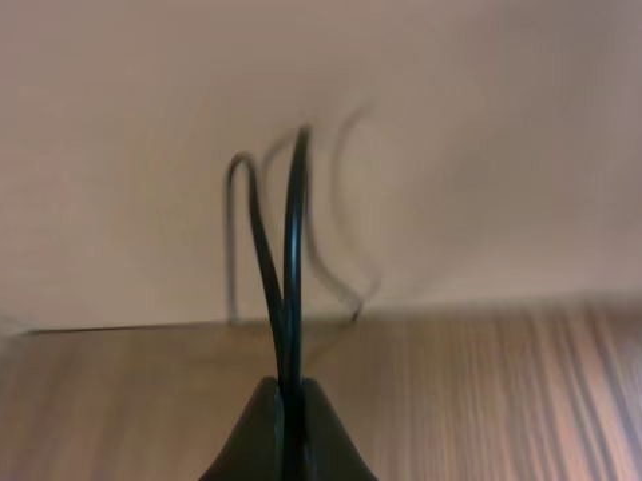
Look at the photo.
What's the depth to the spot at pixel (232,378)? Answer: 41.7 centimetres
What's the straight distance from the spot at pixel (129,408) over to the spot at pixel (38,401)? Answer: 14.4 centimetres
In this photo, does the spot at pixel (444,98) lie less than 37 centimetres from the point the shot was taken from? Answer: yes
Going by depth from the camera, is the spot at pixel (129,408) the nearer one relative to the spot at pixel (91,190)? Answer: no
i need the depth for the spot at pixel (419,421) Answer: 34.1 centimetres
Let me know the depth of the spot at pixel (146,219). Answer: 28.2 centimetres
